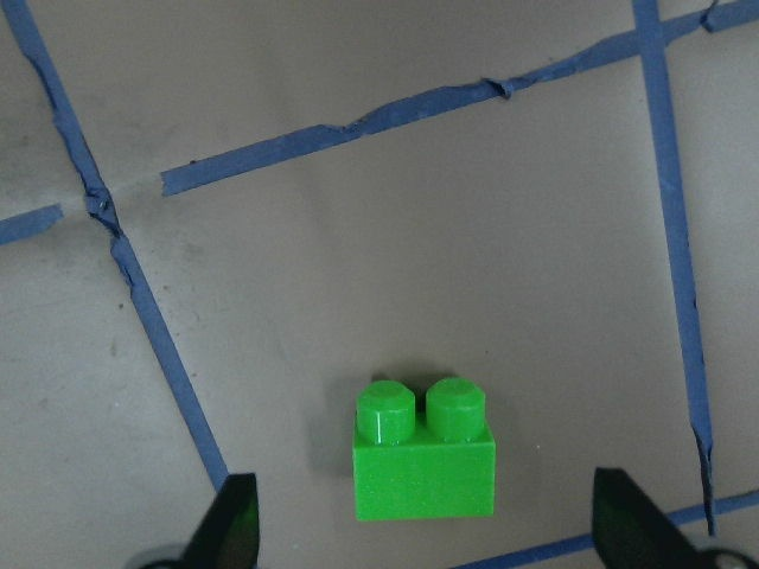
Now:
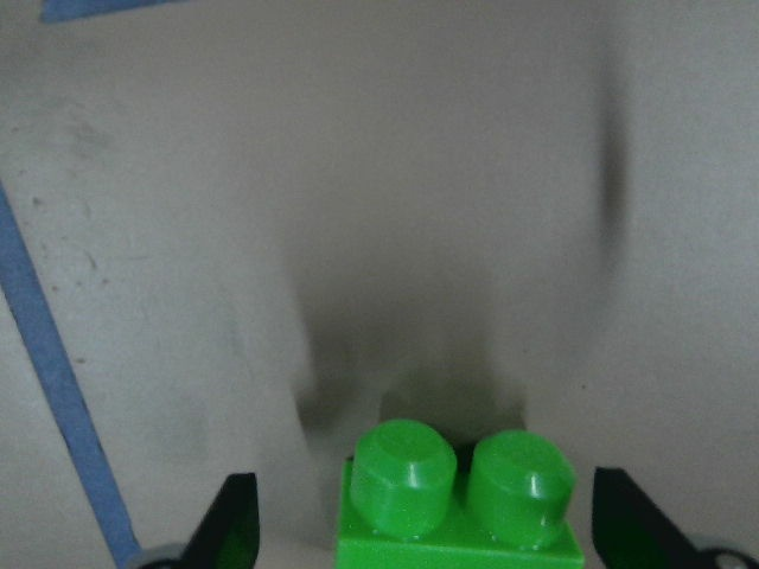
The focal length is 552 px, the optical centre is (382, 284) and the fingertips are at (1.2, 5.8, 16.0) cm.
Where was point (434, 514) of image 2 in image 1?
[406, 428]
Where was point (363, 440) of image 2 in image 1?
[361, 394]
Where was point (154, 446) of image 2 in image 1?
[239, 421]
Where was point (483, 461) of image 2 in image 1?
[431, 396]
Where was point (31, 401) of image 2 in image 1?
[167, 403]
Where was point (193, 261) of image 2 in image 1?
[253, 308]
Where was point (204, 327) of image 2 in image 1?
[261, 345]
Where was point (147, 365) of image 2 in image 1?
[231, 372]
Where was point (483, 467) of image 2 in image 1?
[432, 400]
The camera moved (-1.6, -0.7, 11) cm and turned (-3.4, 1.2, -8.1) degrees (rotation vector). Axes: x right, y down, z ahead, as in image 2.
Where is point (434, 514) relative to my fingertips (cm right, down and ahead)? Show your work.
In image 1: (406, 428)
Lens distortion: small
With the camera's turn undone = (406, 428) rotated by (3.4, -1.2, 8.1) degrees = (376, 395)
Disparity in y = 395 − 514 = -119 px
Pixels from centre = 395 − 284 = 111 px
Depth = (focal length × move down − pixels from centre × move ahead) ÷ disparity = (552 × (-0.7) − 111 × 11) ÷ (-119) = (-386.4 − 1221) ÷ (-119) = -1607.4 ÷ (-119) = 13.5 cm
Right of the camera = (x − centre x) × depth ÷ focal length = (434 − 382) × 13.5 ÷ 552 = 1.3 cm
Down from the camera = (y − centre y) × depth ÷ focal length = (514 − 284) × 13.5 ÷ 552 = 5.6 cm
Offset = (right, down, depth) − fingertips = (1.3, 5.6, 13.5) − (1.2, 5.8, 16.0) = (0.1, -0.2, -2.5) cm
Between the fingers? yes
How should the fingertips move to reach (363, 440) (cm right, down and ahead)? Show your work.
In image 1: (361, 394)
Lens distortion: small
With the camera's turn undone = (361, 394) rotated by (3.4, -1.2, 8.1) degrees = (337, 356)
Disparity in y = 356 − 440 = -84 px
Pixels from centre = 356 − 284 = 72 px
Depth = (focal length × move down − pixels from centre × move ahead) ÷ disparity = (552 × (-0.7) − 72 × 11) ÷ (-84) = (-386.4 − 792) ÷ (-84) = -1178.4 ÷ (-84) = 14.0 cm
Right of the camera = (x − centre x) × depth ÷ focal length = (363 − 382) × 14.0 ÷ 552 = -0.5 cm
Down from the camera = (y − centre y) × depth ÷ focal length = (440 − 284) × 14.0 ÷ 552 = 4.0 cm
Offset = (right, down, depth) − fingertips = (-0.5, 4.0, 14.0) − (1.2, 5.8, 16.0) = (-1.7, -1.8, -2.0) cm
Between the fingers? no
